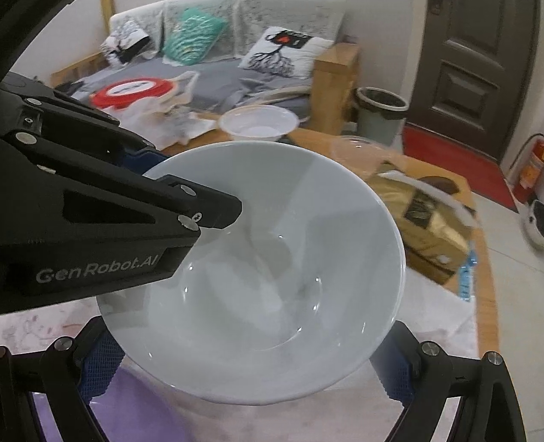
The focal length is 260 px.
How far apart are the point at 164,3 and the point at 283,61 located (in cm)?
108.6

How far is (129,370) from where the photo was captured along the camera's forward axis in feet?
0.552

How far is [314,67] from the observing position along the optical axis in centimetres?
79.1

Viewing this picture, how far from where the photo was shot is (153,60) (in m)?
1.491

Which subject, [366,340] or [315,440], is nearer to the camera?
[366,340]

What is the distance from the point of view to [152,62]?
1.449 metres

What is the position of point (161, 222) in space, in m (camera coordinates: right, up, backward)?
(-0.028, 0.000, -0.064)

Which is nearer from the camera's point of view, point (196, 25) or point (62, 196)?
point (62, 196)

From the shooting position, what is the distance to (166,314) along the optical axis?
10.1cm

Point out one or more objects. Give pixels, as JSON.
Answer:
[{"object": "purple plate", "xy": [118, 431]}]

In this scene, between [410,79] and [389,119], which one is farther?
[410,79]

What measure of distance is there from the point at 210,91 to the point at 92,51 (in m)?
1.601

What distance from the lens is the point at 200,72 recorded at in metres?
1.186

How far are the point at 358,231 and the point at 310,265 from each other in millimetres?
32

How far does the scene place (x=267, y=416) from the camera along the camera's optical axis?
179 millimetres

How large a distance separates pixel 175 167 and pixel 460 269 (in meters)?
0.356

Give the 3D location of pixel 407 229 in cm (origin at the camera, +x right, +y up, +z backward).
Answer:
(15.3, -1.0, -27.1)

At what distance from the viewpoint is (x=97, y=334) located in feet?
0.230
